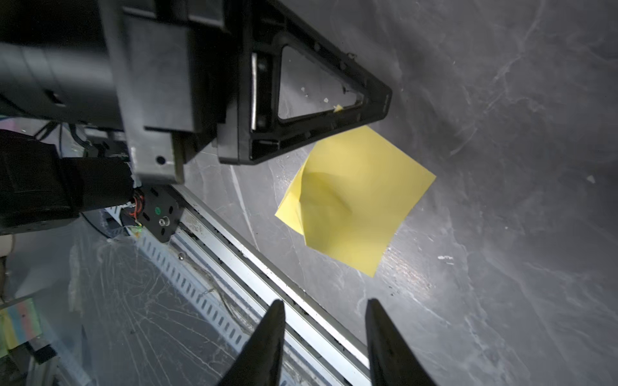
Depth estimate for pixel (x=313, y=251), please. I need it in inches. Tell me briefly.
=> The z-distance from the camera to pixel (x=313, y=251) is 9.5in.
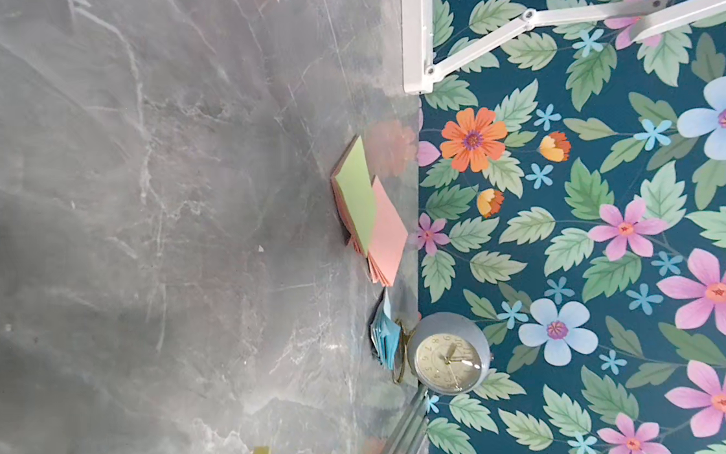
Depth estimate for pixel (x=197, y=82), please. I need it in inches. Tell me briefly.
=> The z-distance from the camera to pixel (x=197, y=82) is 7.5in.
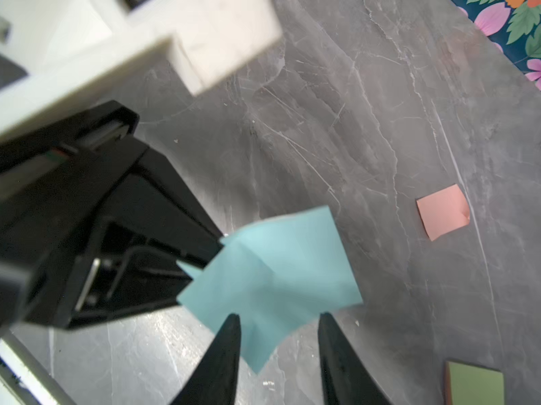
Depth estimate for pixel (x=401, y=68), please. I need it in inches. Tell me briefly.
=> The z-distance from the camera to pixel (x=401, y=68) is 13.0in.
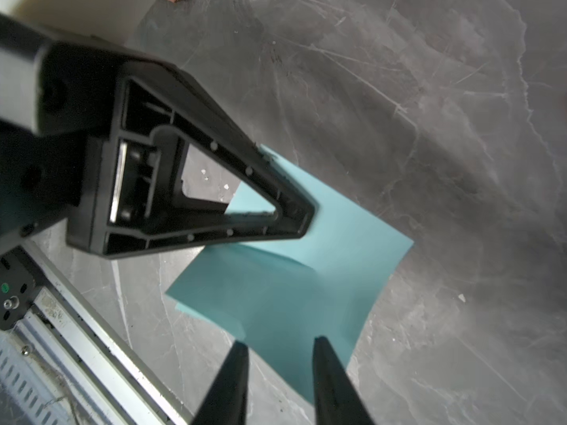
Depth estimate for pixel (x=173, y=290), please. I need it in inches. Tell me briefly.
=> The z-distance from the camera to pixel (x=173, y=290) is 4.2in.
